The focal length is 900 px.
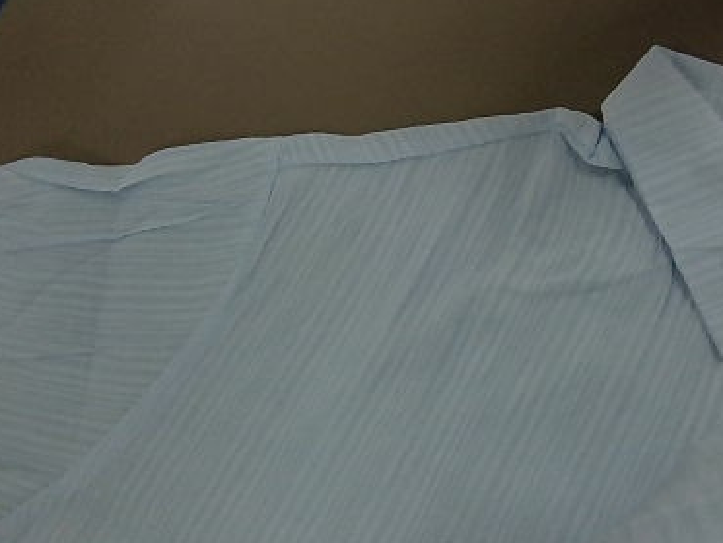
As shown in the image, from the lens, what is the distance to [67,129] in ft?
1.566

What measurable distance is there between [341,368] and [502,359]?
7.2 cm

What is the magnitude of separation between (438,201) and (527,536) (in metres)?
0.148

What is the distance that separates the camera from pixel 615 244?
37.9 centimetres

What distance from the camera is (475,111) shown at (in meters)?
0.412

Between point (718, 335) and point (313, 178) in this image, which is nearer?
point (718, 335)

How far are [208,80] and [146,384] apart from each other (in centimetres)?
15.3

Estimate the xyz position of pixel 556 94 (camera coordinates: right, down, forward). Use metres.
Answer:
(0.089, -0.081, 0.402)

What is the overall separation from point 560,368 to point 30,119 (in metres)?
0.306

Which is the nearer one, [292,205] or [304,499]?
[304,499]

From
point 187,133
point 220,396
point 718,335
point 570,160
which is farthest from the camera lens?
point 187,133

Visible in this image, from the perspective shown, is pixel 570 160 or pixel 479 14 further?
pixel 479 14

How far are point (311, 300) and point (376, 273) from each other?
0.106 feet

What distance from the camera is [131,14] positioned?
481 mm

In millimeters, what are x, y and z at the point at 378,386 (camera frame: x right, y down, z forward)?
(7, 50, 396)

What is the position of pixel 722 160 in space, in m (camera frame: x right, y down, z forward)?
(0.152, -0.047, 0.368)

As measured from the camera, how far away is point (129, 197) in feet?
1.495

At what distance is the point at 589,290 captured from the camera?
1.241 ft

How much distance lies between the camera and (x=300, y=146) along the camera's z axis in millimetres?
433

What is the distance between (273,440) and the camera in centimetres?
40.5

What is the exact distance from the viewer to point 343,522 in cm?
38.8

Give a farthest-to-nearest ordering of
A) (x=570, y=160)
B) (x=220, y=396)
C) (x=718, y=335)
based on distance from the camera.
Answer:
(x=220, y=396) > (x=570, y=160) > (x=718, y=335)
